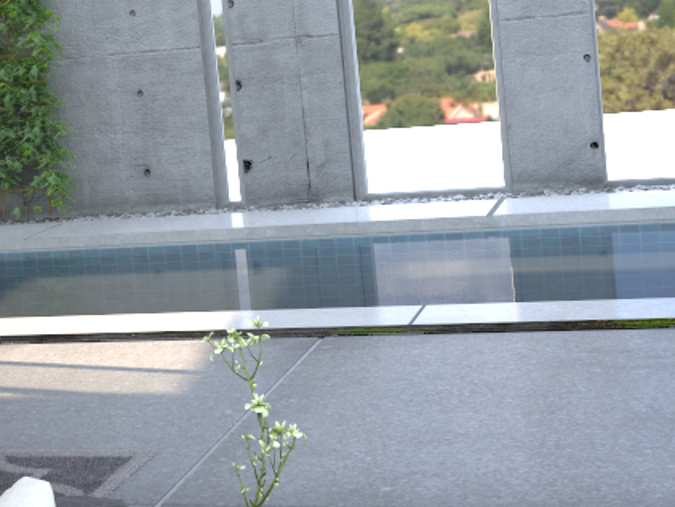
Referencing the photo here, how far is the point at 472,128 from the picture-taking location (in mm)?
10499

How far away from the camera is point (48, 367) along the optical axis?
6.34 meters

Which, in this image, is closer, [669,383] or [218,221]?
[669,383]

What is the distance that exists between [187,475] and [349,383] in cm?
111

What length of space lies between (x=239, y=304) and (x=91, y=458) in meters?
2.79

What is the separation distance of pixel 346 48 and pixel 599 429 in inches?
241

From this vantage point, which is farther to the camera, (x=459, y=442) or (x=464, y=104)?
(x=464, y=104)

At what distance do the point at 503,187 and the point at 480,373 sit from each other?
16.3 ft

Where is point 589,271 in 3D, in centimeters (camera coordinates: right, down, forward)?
(135, 9, 779)

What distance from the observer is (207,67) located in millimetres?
10821

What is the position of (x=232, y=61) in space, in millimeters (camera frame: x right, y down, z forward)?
(-800, -1468, 10769)

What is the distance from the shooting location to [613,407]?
16.7 feet

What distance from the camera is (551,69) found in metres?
10.2

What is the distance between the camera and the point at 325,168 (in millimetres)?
10730

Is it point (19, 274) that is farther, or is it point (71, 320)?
point (19, 274)

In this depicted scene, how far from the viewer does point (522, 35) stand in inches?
402

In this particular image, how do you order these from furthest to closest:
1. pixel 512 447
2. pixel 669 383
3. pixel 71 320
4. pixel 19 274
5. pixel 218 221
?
pixel 218 221 → pixel 19 274 → pixel 71 320 → pixel 669 383 → pixel 512 447

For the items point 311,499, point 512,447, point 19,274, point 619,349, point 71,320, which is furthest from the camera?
point 19,274

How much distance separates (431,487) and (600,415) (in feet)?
2.85

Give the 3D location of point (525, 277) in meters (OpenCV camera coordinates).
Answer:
(1.00, 0.12, 7.76)

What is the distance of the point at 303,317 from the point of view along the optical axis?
22.8 ft

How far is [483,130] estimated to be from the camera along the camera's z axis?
10477 mm

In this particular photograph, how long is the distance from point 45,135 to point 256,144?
1697 mm
